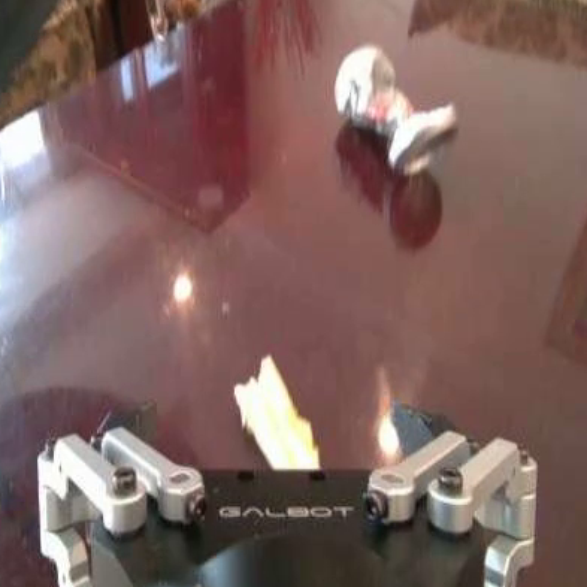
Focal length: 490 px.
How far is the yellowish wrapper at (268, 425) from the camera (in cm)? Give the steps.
True size ≈ 2.6 cm
Edges: (253, 435), (296, 410)
Size in the image = √((296 - 253)² + (435 - 410)²) = 50 px
Depth = focal length × true size / size in the image = 490 × 2.6 / 50 = 25.5 cm
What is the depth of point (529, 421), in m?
0.26
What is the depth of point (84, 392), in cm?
28.7
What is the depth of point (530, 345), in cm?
29.3
